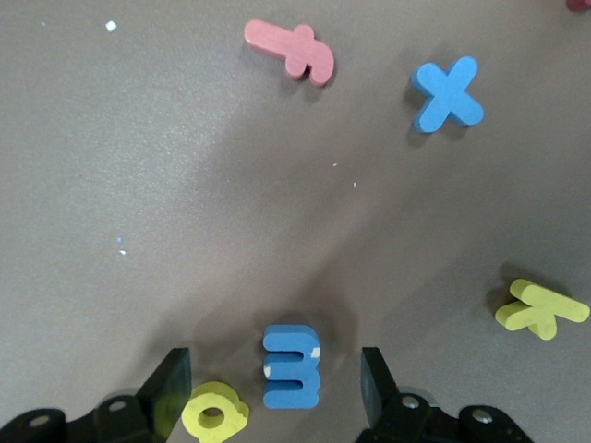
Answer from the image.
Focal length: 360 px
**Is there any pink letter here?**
Yes, near the top.

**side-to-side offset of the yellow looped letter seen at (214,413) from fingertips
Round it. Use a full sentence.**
Measured left/right from the fingertips, the yellow looped letter seen at (214,413) sits 1 inch to the left.

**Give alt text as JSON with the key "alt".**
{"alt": "Colorful toy letters scattered on a gray surface, with two black gripper fingers at the bottom"}

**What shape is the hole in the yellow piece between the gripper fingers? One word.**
Round

